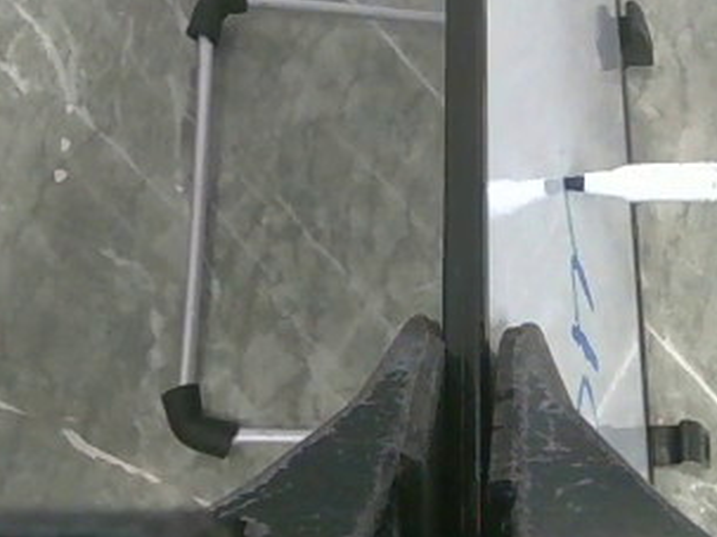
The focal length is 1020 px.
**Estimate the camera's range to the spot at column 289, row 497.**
About 8.9 centimeters.

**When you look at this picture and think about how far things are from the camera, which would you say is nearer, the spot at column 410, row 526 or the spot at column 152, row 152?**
The spot at column 410, row 526.

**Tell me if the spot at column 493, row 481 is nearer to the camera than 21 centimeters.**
Yep.

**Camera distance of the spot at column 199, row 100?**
About 35.4 centimeters.

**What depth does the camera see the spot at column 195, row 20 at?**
About 36.2 centimeters.

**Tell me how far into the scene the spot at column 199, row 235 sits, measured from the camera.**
About 33.4 centimeters.

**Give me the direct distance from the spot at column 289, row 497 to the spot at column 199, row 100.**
About 28.0 centimeters.

